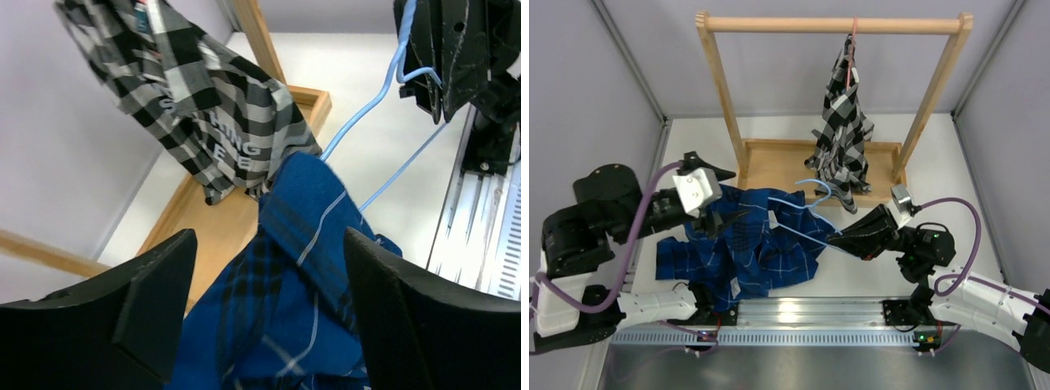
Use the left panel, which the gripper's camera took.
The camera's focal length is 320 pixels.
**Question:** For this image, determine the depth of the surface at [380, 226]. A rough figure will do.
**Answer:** 60 centimeters

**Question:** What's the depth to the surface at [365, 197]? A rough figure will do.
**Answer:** 63 centimeters

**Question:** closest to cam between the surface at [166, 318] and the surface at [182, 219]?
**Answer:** the surface at [166, 318]

